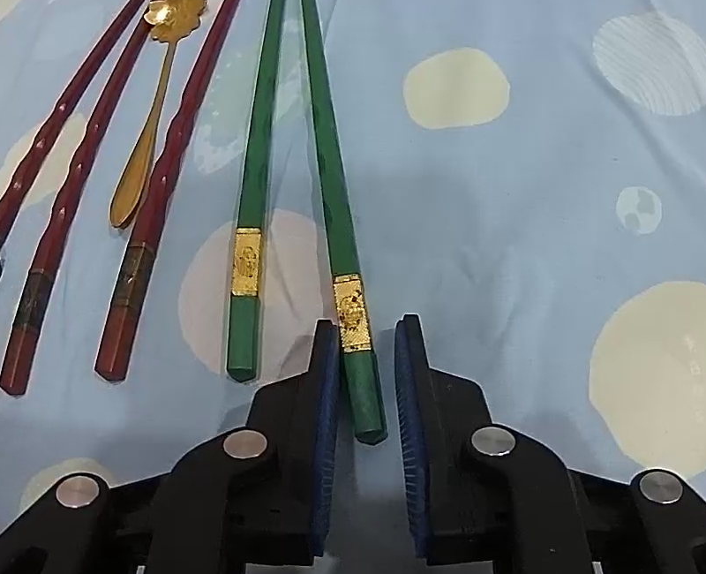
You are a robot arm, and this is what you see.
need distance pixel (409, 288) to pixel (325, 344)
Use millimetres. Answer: 30 mm.
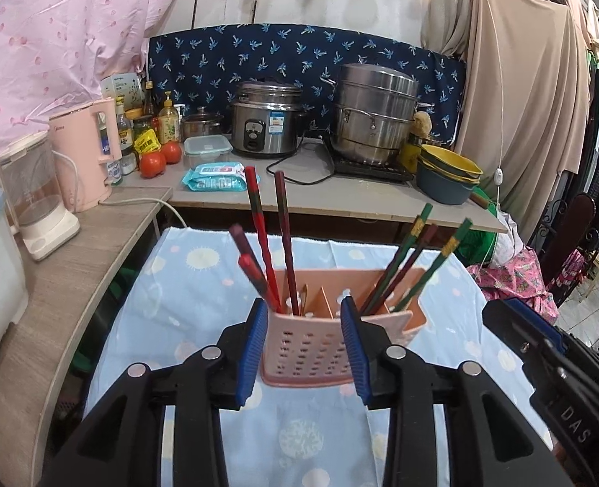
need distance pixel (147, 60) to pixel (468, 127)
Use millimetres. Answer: 1490 mm.
